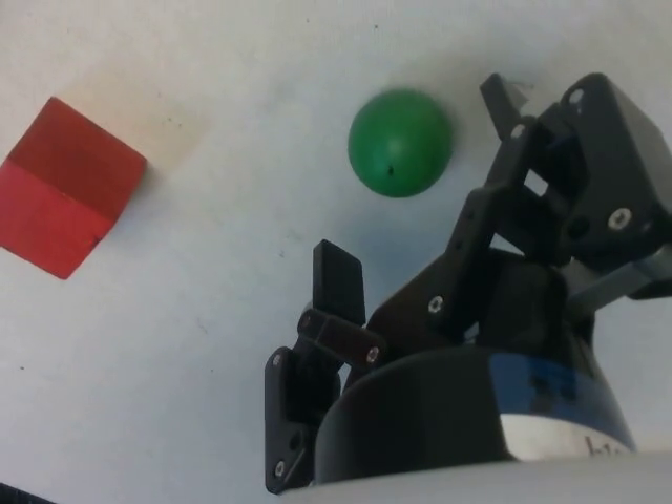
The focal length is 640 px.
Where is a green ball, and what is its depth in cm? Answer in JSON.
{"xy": [400, 142], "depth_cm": 24.9}
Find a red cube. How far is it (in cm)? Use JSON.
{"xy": [70, 177], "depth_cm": 26.8}
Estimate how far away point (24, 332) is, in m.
0.406
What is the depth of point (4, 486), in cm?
57.4
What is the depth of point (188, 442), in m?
0.492
